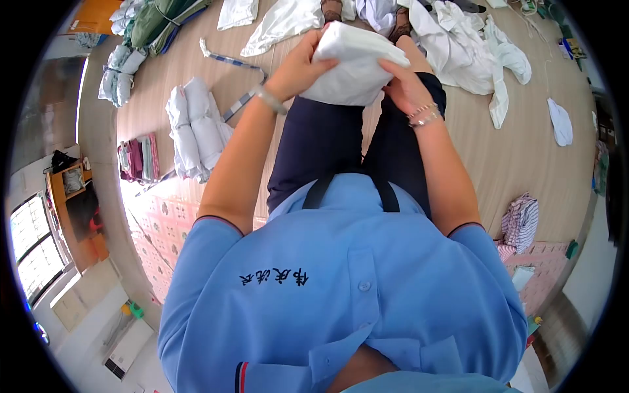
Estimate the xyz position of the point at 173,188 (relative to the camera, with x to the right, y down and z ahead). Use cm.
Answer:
(-77.0, -4.7, 87.9)

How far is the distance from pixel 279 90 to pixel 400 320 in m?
0.298

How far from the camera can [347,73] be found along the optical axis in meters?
0.282

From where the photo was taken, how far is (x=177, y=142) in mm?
598

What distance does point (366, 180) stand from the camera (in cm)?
35.4

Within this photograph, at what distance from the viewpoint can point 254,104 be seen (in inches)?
10.26

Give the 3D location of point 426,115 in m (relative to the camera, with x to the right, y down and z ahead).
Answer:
(0.192, -0.144, 0.293)

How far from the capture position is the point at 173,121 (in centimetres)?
58.4

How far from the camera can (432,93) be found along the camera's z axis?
1.189 feet

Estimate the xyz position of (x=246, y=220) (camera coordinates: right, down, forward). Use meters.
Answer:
(-0.114, 0.038, 0.311)

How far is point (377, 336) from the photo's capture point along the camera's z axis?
12.9 cm

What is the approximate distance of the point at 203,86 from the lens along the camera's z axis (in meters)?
0.616

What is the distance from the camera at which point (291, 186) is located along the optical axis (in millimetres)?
414

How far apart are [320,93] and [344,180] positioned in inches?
6.29
